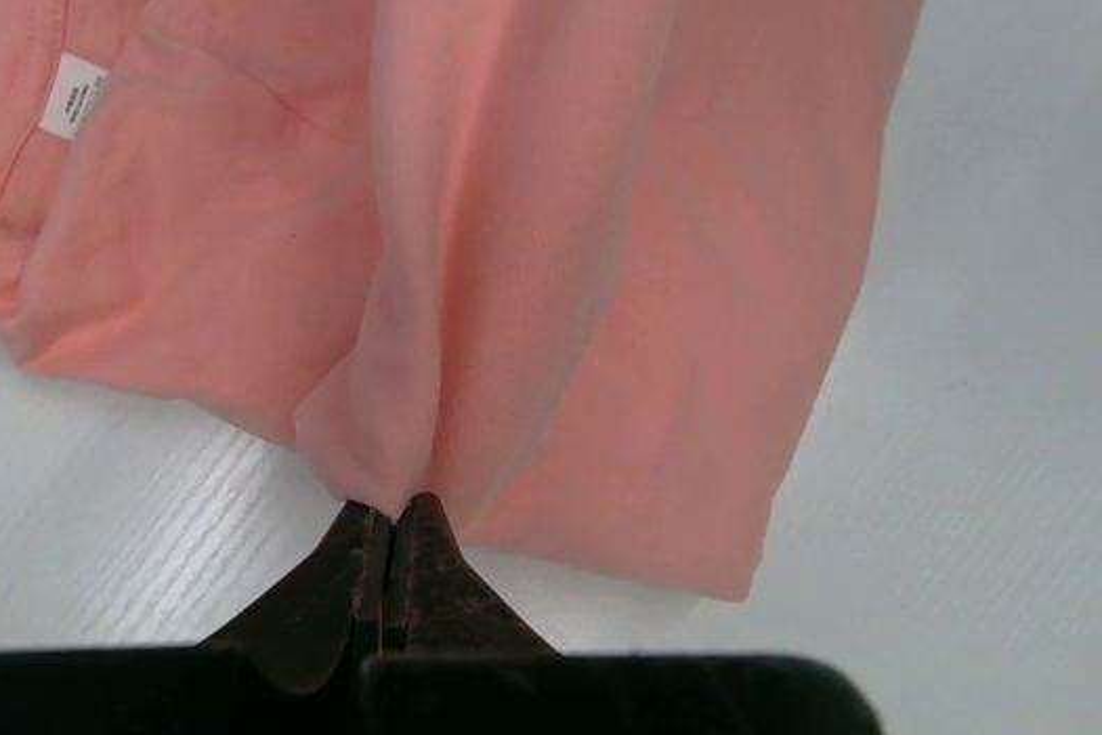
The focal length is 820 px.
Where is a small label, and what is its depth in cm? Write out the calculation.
Pixel: (78, 82)
Edge pixels: (55, 132), (86, 61)
Span in the image = sqrt((86 - 55)^2 + (132 - 61)^2) = 77 px
True span: about 2.3 cm
Depth = focal length * true span / span in the image = 820 * 2.3 / 77 = 24.5 cm
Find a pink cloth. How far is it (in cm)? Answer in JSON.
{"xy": [475, 194], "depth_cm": 13.9}
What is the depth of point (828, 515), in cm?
28.3
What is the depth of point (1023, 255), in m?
0.287
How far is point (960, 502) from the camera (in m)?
0.287
